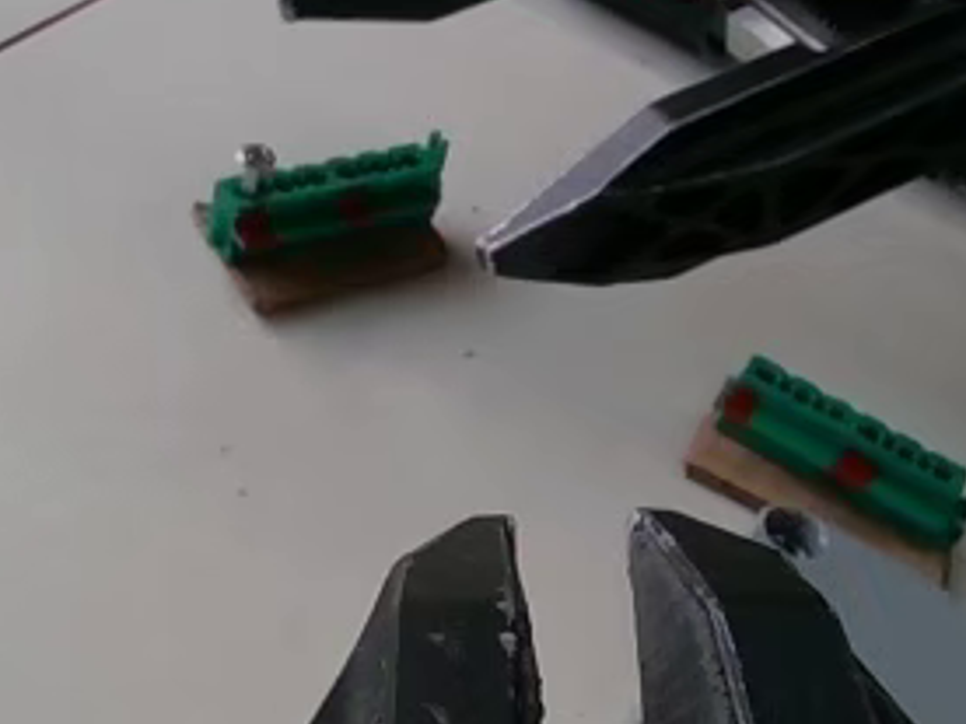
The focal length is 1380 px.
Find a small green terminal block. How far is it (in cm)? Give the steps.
Position in the image: (806, 431)
Opposite edges: (830, 491), (868, 416)
Span in the image = √((868 − 830)² + (491 − 416)²) = 84 px
Real span ≈ 1.5 cm
Depth = focal length × real span ÷ span in the image = 1380 × 1.5 ÷ 84 = 24.6 cm
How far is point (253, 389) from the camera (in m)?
0.239
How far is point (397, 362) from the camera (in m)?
0.252
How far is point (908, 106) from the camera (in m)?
0.212
